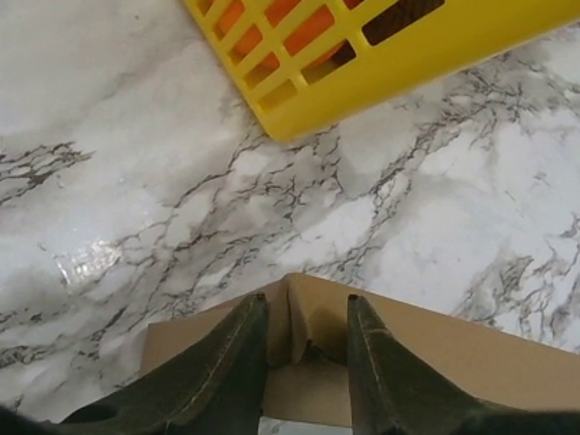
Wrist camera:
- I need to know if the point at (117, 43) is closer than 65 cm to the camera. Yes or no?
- yes
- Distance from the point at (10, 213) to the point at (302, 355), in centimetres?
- 16.3 cm
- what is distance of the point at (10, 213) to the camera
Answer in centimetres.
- 25.1 cm
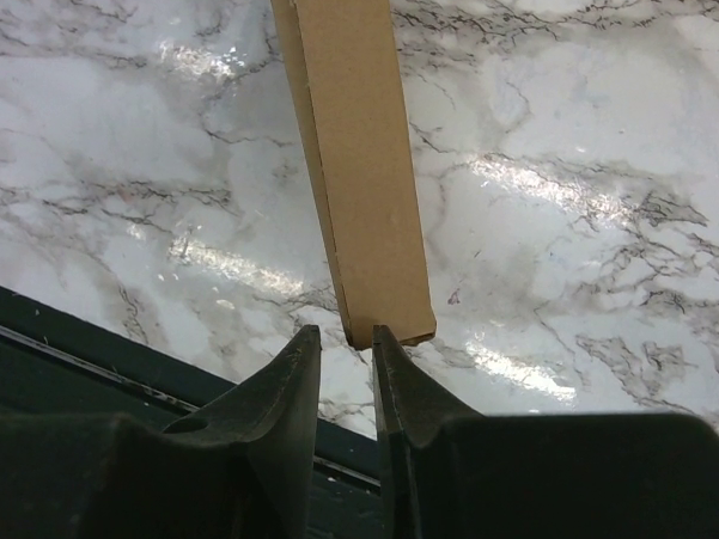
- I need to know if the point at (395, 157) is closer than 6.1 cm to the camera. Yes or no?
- no
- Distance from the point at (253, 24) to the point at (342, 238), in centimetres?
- 19.5 cm
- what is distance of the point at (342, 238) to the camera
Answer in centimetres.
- 15.1 cm
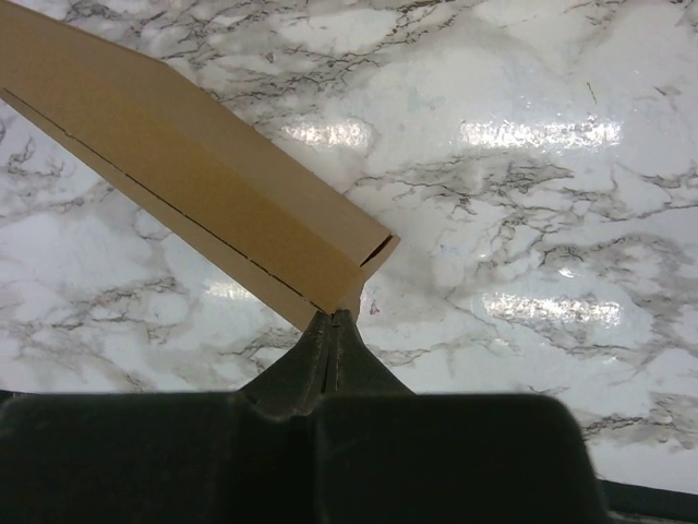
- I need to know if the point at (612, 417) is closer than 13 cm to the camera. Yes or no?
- no
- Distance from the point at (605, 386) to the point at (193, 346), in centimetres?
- 29.9 cm
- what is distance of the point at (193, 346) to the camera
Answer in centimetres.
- 33.5 cm
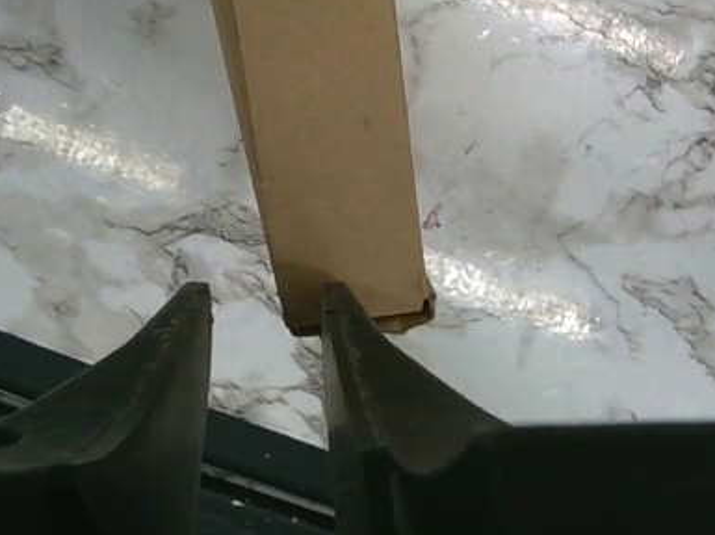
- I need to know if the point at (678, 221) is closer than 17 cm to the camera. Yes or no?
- no
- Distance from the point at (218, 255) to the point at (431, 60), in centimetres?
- 11.1 cm
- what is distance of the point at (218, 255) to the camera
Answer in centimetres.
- 28.6 cm
